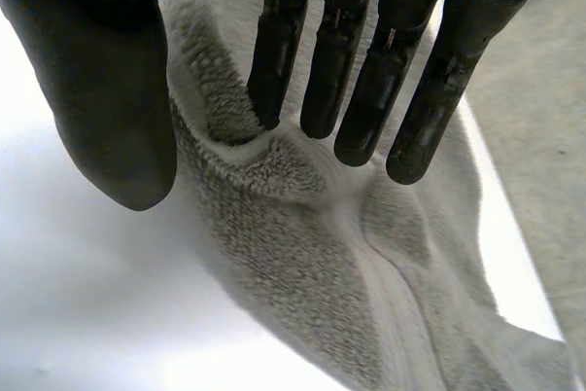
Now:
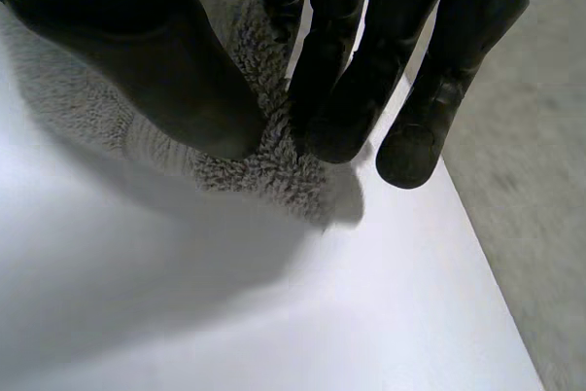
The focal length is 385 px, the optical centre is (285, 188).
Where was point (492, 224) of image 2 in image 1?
out of view
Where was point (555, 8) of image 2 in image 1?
out of view
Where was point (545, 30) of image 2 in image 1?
out of view
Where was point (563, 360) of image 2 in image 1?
out of view
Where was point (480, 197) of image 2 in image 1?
out of view
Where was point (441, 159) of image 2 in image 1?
out of view
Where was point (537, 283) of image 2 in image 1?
out of view
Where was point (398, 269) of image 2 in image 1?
out of view
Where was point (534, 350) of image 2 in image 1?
out of view
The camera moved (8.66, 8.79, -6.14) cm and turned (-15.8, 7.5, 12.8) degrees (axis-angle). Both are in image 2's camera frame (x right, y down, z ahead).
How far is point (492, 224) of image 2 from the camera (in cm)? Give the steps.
Same point in image 1: out of view, so can't triangulate
Estimated depth ≈ 57.9 cm
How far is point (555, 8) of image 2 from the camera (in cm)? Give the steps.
Same point in image 1: out of view, so can't triangulate
Estimated depth ≈ 53.1 cm
